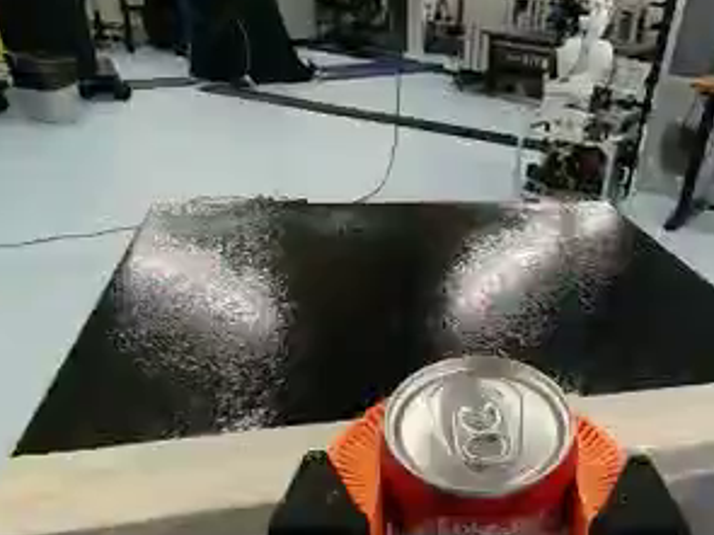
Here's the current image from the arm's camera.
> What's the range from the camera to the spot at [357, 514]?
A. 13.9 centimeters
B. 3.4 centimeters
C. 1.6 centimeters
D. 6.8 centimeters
A
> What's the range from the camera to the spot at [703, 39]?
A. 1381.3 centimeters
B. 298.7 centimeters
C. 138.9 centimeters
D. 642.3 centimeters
B
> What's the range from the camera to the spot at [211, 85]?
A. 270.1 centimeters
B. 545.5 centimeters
B
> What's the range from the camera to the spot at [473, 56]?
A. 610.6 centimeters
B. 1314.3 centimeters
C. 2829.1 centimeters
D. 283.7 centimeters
A
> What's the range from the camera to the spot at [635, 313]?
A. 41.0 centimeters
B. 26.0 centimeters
A
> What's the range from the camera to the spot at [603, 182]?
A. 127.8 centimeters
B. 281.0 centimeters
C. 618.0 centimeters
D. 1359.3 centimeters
B
